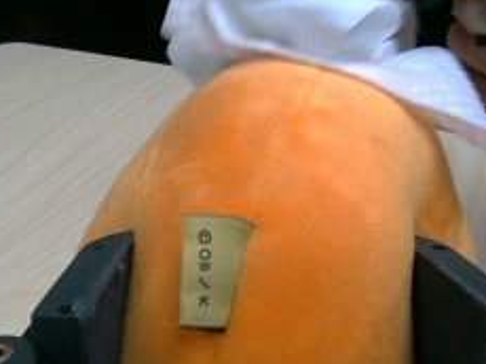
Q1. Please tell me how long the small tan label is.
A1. Approx. 0.7 inches

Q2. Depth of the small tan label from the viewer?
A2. Approx. 3.0 inches

